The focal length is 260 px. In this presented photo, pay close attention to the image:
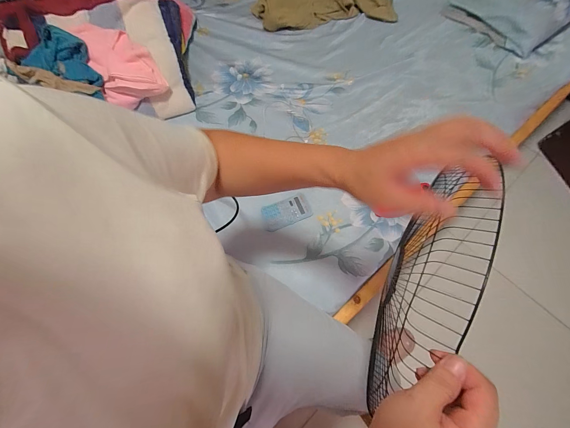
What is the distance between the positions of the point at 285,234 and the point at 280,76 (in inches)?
20.81

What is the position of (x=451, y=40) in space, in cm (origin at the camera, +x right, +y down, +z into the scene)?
(57.7, -59.8, 90.5)

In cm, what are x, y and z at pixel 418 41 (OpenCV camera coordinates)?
(45.0, -58.3, 88.6)

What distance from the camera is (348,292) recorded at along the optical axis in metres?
0.608

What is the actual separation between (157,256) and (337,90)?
2.558ft

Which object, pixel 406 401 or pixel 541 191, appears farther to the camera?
pixel 541 191

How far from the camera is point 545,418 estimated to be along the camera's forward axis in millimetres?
809

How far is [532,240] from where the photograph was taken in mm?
1009

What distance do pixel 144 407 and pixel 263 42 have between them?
3.300 feet

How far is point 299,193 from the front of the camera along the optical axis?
0.690 m

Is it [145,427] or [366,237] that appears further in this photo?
[366,237]

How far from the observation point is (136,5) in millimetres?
736

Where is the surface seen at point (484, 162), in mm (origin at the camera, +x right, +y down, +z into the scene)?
(153, -40, 201)

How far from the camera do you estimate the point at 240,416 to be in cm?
38.0

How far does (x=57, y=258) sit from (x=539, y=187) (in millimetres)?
1498

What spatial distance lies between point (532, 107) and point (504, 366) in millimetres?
840

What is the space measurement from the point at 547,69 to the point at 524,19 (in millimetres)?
180

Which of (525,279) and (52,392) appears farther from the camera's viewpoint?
(525,279)

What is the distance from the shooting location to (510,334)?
923 millimetres

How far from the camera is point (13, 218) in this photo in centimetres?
14.4

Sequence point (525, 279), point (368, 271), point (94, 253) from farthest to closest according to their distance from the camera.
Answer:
point (525, 279) → point (368, 271) → point (94, 253)

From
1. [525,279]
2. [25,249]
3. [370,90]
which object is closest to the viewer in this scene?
[25,249]

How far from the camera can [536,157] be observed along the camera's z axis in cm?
111.2
